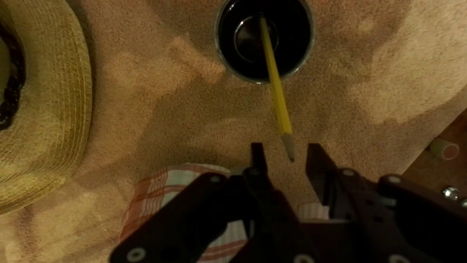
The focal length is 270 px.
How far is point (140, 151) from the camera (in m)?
0.31
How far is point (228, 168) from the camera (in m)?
0.32
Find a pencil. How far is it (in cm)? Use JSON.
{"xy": [274, 79], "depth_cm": 19.1}
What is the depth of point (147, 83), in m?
0.29
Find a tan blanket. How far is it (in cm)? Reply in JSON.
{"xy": [377, 90], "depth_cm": 29.1}
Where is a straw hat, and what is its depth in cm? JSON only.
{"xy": [44, 136], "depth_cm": 26.8}
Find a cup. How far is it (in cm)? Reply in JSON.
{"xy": [286, 13], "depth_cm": 22.4}
